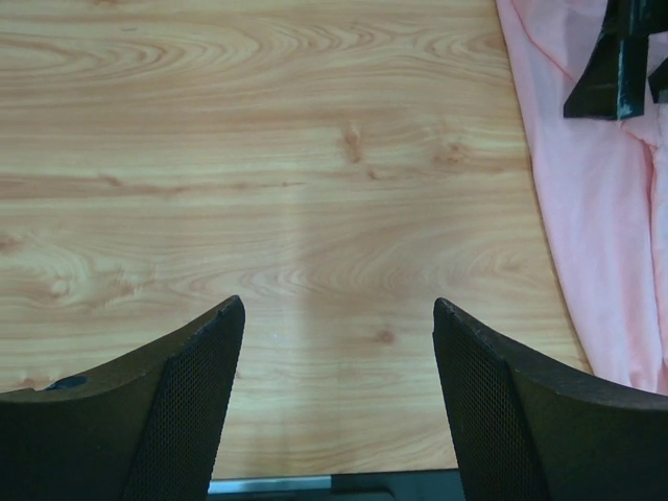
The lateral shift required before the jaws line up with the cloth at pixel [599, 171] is 23.2 centimeters to the right.
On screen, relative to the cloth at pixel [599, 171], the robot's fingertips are lower.
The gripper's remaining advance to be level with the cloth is 21.1 centimeters.
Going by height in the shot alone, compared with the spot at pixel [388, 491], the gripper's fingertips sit higher.
